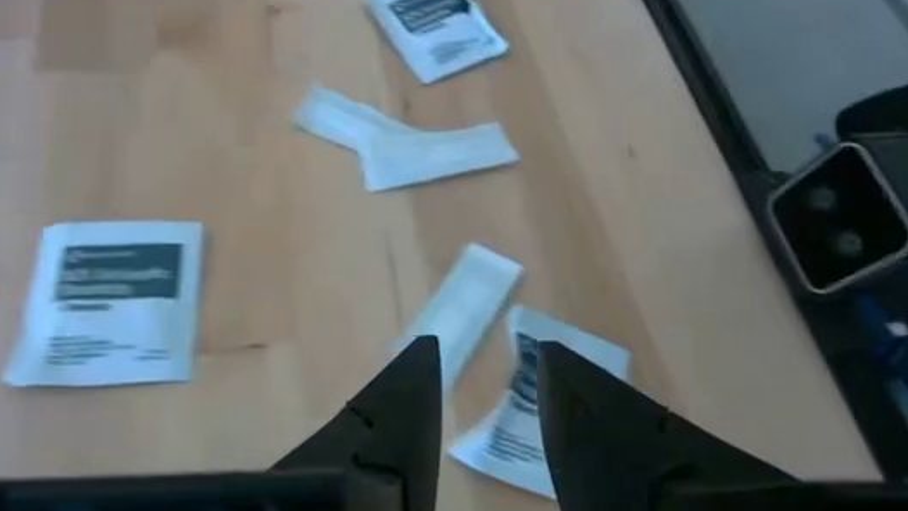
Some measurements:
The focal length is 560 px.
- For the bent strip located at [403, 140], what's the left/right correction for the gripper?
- left 1.1 in
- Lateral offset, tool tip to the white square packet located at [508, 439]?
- right 0.4 in
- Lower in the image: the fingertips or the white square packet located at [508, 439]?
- the white square packet located at [508, 439]
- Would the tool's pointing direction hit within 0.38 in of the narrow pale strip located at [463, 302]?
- no
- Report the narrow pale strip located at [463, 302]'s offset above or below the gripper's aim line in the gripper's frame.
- down 0.9 in
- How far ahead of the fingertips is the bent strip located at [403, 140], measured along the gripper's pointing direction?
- 5.1 in
